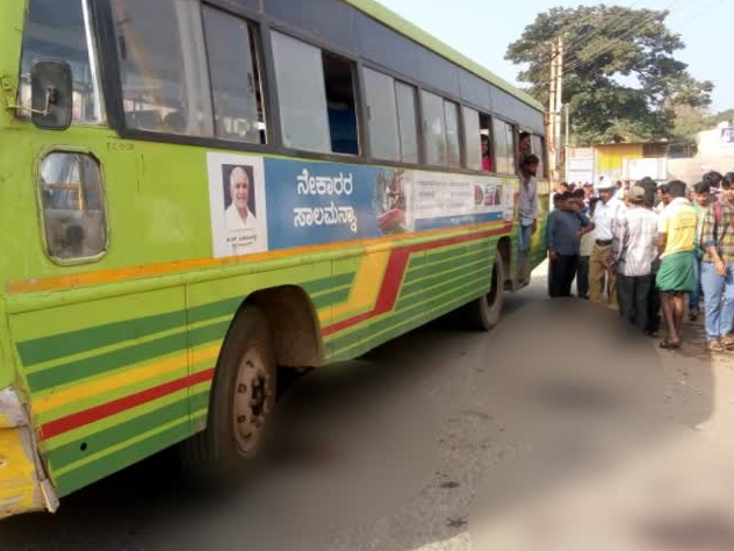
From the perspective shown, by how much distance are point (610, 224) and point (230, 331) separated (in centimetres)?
706

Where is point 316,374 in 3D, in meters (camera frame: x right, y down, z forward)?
(-0.45, 0.89, 6.09)

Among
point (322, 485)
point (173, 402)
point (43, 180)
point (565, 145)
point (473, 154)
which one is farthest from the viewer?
point (565, 145)

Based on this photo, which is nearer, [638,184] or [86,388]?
[86,388]

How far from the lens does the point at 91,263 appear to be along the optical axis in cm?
252

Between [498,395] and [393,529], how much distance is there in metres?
2.49

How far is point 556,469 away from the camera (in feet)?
13.6

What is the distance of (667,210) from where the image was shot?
291 inches

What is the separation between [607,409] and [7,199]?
4530mm

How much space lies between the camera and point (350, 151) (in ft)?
15.5

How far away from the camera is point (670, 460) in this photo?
4298 mm

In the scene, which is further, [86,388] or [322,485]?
[322,485]

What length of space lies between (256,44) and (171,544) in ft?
8.48

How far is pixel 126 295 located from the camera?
2.66 m

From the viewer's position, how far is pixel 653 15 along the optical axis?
43.3 m

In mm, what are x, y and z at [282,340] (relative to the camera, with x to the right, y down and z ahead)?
(-521, 398, 4185)

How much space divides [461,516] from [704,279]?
514 centimetres

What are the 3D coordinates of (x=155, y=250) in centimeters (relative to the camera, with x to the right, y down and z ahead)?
(-88, -10, 281)

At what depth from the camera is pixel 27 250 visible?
7.53 feet

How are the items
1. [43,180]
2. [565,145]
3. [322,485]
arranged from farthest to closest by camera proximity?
[565,145] → [322,485] → [43,180]

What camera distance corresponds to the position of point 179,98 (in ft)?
10.1

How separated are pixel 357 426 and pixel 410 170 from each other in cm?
217

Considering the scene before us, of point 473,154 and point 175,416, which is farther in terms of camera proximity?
point 473,154
